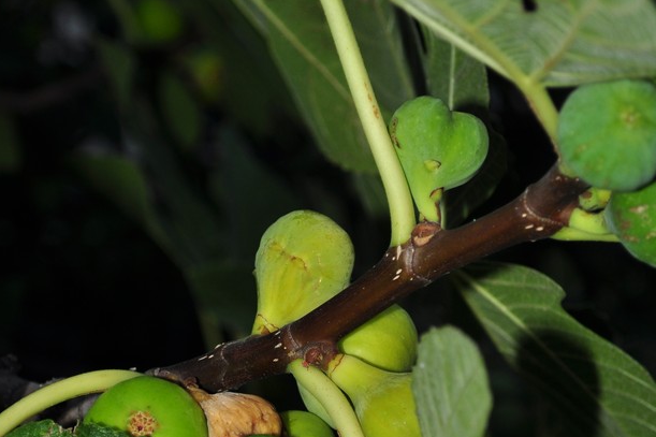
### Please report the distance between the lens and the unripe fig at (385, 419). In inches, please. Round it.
19

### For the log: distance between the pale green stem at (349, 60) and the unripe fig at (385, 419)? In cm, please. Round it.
10

